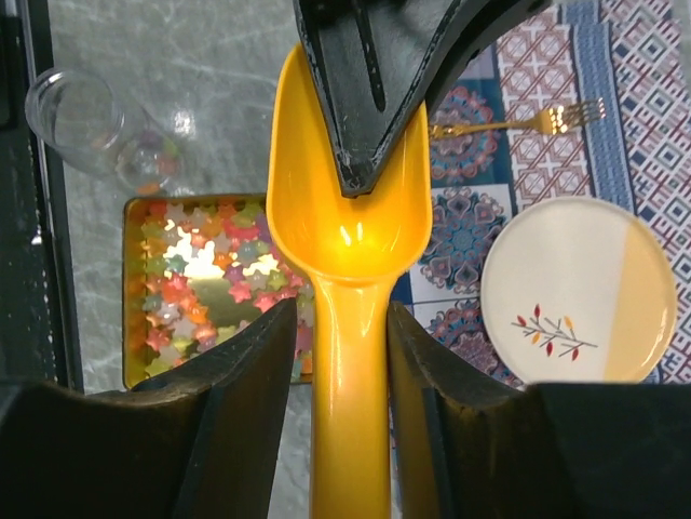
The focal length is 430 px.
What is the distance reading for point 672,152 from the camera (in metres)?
0.462

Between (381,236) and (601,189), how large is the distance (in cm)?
37.6

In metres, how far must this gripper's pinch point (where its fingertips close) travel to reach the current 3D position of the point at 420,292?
0.289

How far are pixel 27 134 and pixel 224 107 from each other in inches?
7.67

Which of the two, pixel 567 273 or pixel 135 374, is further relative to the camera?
pixel 567 273

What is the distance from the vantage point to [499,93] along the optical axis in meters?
0.455

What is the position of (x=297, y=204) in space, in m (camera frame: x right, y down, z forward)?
(-0.024, -0.022, 0.180)

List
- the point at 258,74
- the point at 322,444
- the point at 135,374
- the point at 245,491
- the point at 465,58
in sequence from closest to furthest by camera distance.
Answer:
the point at 245,491
the point at 322,444
the point at 465,58
the point at 135,374
the point at 258,74

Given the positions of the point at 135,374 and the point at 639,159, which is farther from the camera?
the point at 639,159

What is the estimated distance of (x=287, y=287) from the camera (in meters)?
0.413

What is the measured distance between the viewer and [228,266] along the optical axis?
41.1 centimetres

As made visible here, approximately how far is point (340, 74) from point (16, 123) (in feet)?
1.369

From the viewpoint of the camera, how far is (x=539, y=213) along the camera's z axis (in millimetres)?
438

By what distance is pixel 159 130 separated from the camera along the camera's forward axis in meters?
0.387

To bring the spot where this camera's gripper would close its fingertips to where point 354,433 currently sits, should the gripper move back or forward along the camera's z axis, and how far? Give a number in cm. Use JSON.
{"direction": "back", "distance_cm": 2.1}

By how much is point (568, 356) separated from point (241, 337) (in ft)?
1.343

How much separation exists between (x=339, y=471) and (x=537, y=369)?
1.155 ft

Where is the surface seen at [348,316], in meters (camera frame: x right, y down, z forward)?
(-0.002, 0.019, 0.138)

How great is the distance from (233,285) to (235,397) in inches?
13.61

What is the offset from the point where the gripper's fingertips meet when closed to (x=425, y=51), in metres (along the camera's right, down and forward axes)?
(0.032, -0.096, 0.009)

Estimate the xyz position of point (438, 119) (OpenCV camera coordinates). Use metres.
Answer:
(0.090, -0.146, 0.448)

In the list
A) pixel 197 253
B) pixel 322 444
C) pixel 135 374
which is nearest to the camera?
pixel 322 444

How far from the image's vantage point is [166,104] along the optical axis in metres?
0.433

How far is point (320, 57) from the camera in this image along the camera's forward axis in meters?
0.170

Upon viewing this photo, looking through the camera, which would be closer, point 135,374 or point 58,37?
point 135,374

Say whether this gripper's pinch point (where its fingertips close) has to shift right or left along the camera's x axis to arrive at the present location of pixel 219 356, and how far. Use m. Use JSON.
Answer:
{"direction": "left", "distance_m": 0.024}

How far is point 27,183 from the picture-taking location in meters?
0.414
